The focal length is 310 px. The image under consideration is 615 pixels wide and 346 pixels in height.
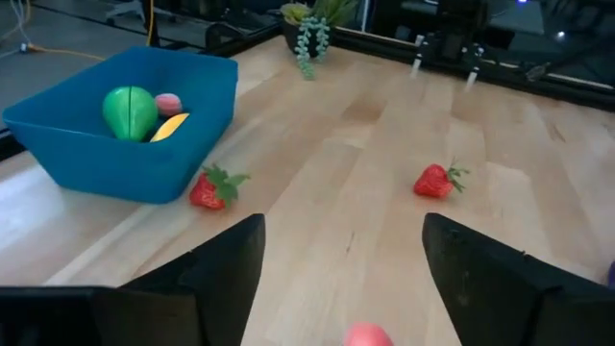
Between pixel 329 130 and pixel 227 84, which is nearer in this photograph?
pixel 227 84

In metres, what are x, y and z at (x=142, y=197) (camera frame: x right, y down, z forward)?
(-0.136, 0.017, 0.251)

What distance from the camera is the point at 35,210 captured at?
0.237m

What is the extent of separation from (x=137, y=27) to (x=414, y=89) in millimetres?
3586

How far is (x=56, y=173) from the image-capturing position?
0.800 feet

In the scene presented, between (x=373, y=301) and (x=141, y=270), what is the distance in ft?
0.508

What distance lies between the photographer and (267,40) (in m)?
0.643

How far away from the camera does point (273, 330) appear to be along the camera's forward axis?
18.4 cm

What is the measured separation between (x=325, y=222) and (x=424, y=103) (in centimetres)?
31.9

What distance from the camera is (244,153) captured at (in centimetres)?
32.7

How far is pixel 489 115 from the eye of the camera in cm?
47.8

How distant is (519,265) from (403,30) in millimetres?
959

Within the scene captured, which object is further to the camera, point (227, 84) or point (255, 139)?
point (255, 139)

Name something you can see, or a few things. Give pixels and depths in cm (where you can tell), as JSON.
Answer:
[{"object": "yellow banana", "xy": [172, 125]}, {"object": "leafy sprig", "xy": [305, 46], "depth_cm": 55.1}, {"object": "green pepper", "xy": [130, 110], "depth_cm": 29.7}]

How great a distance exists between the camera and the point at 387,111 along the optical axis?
45.0 centimetres

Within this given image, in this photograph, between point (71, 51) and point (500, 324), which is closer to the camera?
point (500, 324)

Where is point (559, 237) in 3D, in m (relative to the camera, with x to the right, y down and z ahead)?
(0.227, 0.056, 0.280)

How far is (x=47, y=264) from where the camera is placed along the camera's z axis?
0.198 metres
